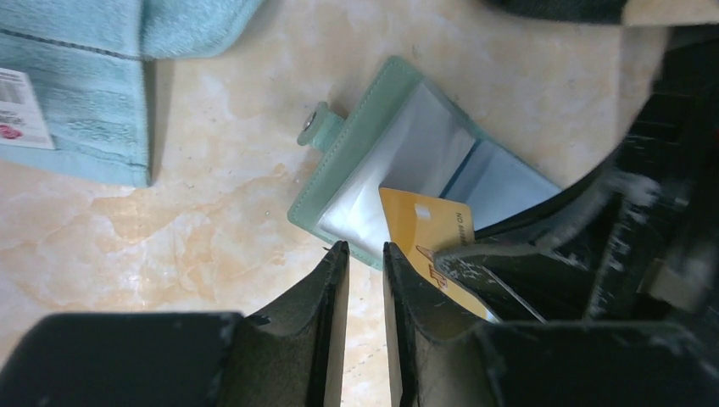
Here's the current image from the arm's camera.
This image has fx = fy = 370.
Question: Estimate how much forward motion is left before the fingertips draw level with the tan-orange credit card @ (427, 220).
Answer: Around 3.0 cm.

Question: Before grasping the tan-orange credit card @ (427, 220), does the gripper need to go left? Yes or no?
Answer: No.

